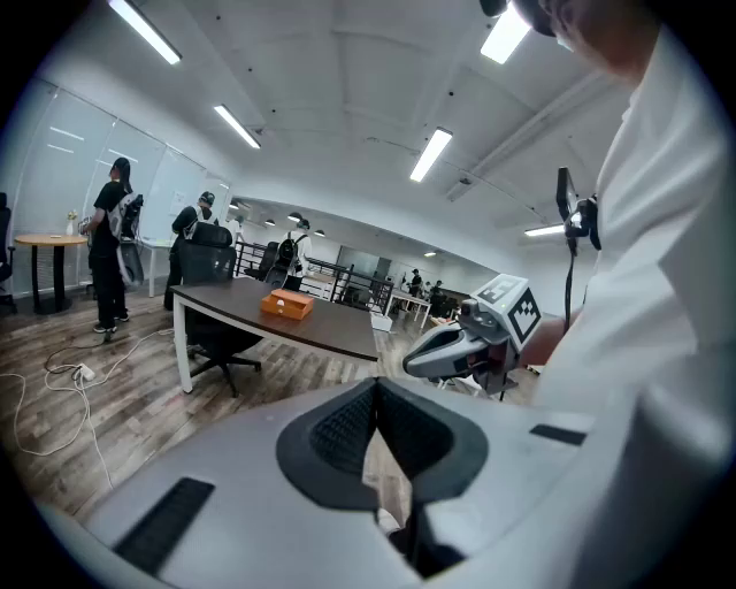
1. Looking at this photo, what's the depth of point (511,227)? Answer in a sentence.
Point (511,227) is at a depth of 3.47 m.
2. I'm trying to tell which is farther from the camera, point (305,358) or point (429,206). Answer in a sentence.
Depth comparison of point (305,358) and point (429,206): the farther is point (429,206).
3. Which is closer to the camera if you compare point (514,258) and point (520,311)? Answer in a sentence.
Between point (520,311) and point (514,258), the nearer to the camera turns out to be point (520,311).
